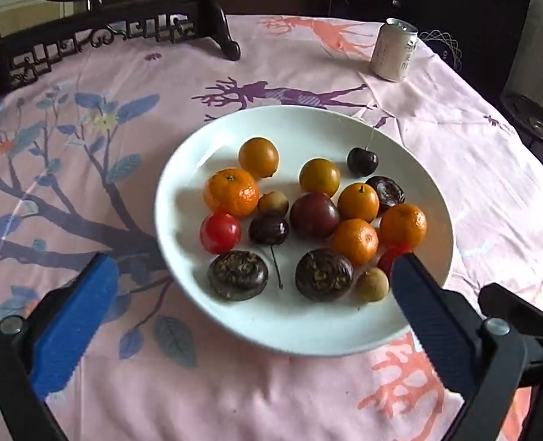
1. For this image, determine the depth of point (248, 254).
0.242 metres.
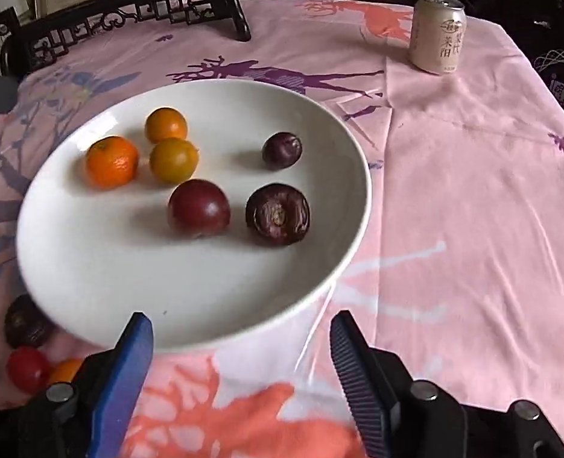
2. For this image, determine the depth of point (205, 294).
0.220 metres.
